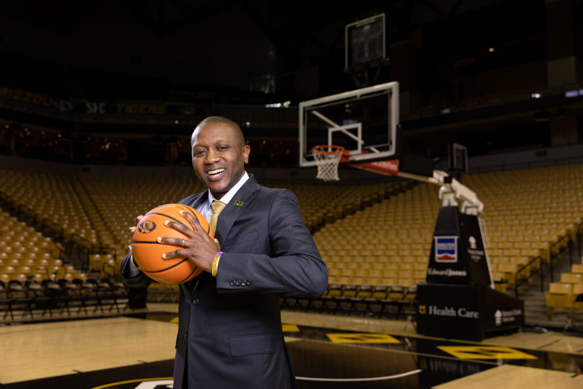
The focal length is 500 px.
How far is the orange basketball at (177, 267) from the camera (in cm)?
164.1
